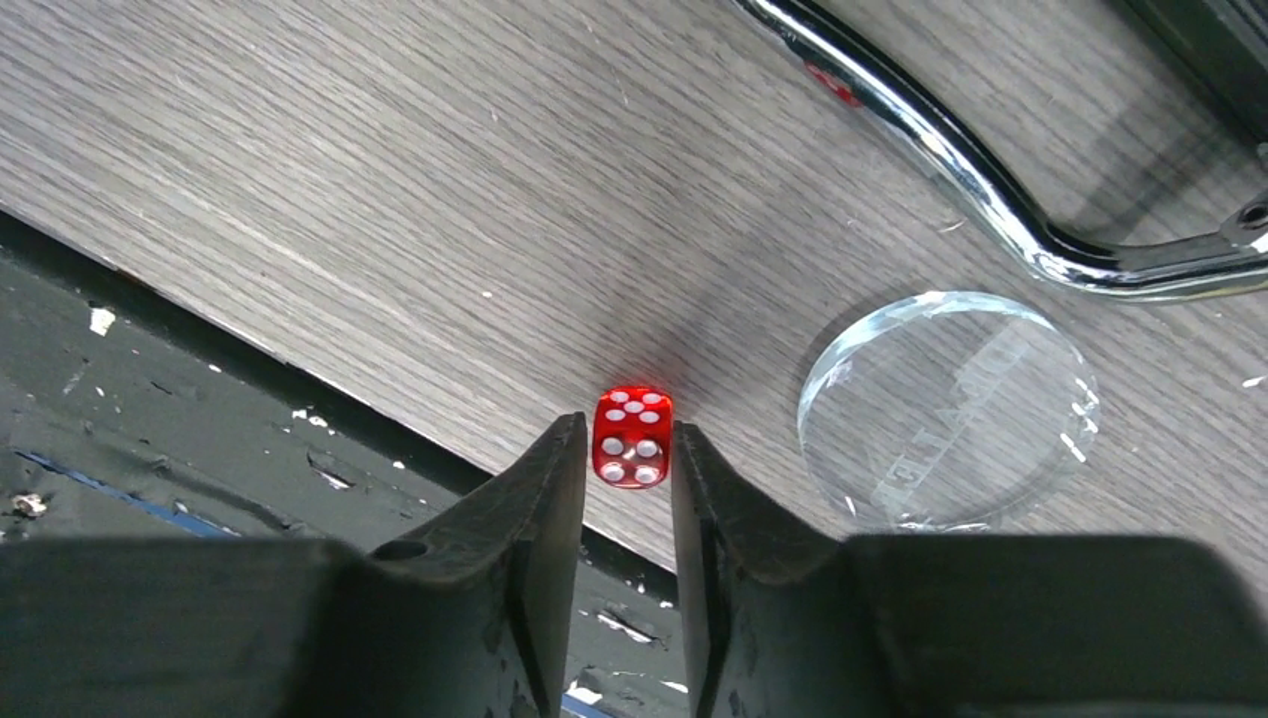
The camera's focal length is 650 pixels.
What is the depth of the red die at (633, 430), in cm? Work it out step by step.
Physical size ≈ 2.4 cm
Endpoints: (633, 386), (633, 488)
Size in pixels = 488 - 386 = 102 px
Depth = focal length × physical size / size in pixels = 650 × 2.4 / 102 = 15.3 cm
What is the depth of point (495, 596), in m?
0.064
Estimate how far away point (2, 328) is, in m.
0.165
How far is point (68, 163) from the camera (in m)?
0.143
